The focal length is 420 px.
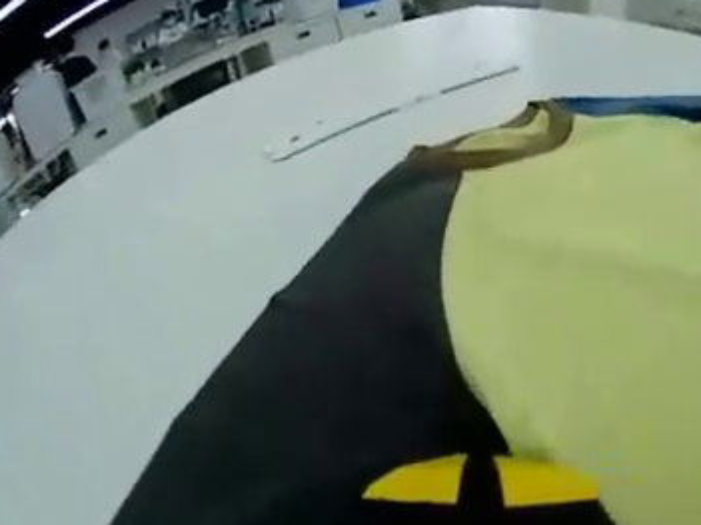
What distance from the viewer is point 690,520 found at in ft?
0.25

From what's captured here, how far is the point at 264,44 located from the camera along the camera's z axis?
6.834 ft

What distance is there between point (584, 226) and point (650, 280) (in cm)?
4.7

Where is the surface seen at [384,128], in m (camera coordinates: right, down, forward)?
(0.026, -0.117, 0.359)

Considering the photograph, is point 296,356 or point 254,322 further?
point 254,322

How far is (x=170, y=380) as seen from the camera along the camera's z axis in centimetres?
19.8

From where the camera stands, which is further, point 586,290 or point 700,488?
point 586,290

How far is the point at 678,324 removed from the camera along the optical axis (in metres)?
0.12

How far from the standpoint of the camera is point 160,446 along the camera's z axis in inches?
6.56

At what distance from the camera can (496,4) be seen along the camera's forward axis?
2184 millimetres

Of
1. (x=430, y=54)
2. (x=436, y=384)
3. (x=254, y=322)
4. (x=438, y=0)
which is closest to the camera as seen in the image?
(x=436, y=384)

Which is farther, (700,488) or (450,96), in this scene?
(450,96)

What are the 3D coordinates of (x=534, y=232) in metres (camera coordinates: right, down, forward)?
(0.087, -0.015, 0.189)

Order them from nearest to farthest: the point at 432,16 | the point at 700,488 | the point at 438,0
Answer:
the point at 700,488
the point at 432,16
the point at 438,0

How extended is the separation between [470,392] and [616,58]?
0.49 m

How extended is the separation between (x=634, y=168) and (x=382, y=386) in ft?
0.64

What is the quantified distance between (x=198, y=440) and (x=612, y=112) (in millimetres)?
347

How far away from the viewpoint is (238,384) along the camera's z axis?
17.9cm

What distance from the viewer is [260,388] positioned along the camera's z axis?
0.565 ft

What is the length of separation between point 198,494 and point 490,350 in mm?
128

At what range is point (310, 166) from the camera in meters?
0.34

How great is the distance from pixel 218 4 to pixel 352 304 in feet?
20.27

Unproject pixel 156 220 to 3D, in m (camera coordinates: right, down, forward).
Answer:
(-0.184, -0.039, 0.365)
